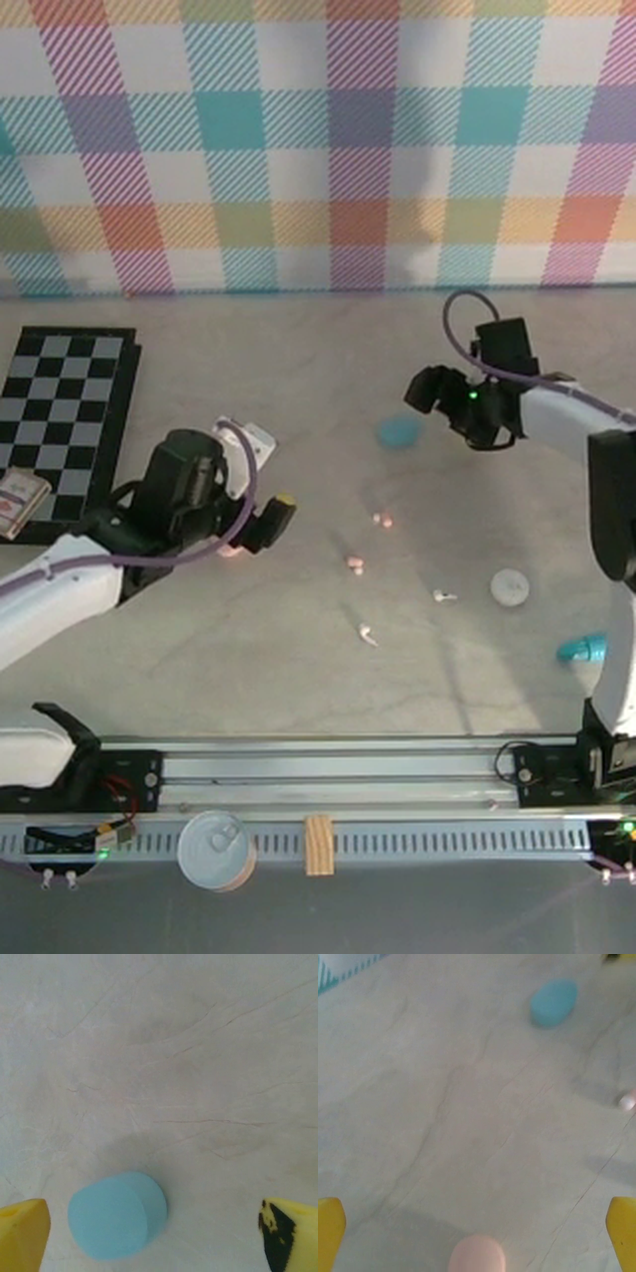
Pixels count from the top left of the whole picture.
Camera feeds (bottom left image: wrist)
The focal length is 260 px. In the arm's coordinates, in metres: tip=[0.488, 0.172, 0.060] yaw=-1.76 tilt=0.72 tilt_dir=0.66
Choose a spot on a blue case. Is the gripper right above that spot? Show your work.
Blue case: pixel (117, 1214)
Where the gripper would land: (202, 1183)
Error right in the picture ≈ -0.036 m
Error up in the picture ≈ -0.016 m
Picture right, in the arm's axes = (cos(yaw), sin(yaw)) = (cos(-1.76), sin(-1.76)) = (-0.188, -0.982)
Picture up, in the arm's axes = (-sin(yaw), cos(yaw)) = (0.982, -0.188)
Move = error right · picture right + error up · picture up = -0.036 · (-0.188, -0.982) + (-0.016) · (0.982, -0.188) = (-0.009, 0.038) m
Target = tip + move = (0.488, 0.172) + (-0.009, 0.038) = (0.479, 0.210) m
Distance to move = √((-0.009)² + 0.038²) = 0.039 m
Lined up (within 0.02 m)? 0.039 ≥ 0.02, so no
